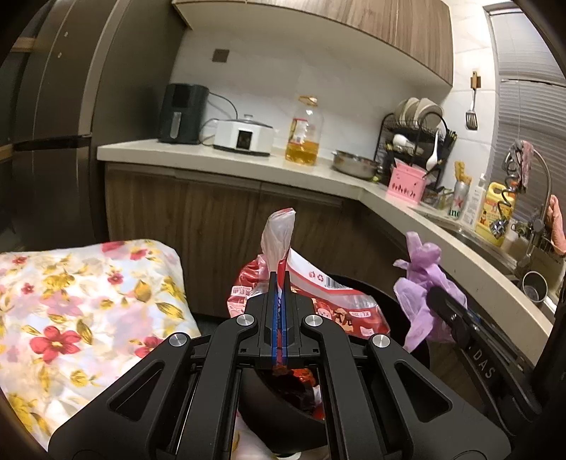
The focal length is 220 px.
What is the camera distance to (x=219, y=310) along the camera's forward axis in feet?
2.923

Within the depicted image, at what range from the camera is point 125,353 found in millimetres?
172

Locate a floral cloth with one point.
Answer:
(78,304)

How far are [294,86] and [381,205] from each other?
0.892 meters

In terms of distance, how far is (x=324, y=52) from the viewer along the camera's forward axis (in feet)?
3.117

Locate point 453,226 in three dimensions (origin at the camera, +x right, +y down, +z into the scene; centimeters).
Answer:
(68.6, 0.7, 65.3)

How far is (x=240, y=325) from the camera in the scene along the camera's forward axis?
77mm

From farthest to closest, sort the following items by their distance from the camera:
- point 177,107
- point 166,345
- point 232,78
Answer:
point 232,78
point 177,107
point 166,345

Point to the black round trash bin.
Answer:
[283, 414]

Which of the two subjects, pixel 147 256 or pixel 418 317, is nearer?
pixel 418 317

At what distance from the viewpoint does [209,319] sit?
36.37 inches

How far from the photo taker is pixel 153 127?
3.086 feet

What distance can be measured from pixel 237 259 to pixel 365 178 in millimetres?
753

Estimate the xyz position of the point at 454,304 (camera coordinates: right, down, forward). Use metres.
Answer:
(0.131, 0.060, 0.114)

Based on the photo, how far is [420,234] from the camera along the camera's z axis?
1.293 ft

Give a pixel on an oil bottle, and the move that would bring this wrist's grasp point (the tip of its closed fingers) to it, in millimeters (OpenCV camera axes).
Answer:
[304, 134], offset (113, -459, 810)

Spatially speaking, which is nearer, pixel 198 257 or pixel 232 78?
pixel 198 257

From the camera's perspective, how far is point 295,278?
16.8cm

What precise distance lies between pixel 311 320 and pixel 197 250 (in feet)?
2.457

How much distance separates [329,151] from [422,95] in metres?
0.801
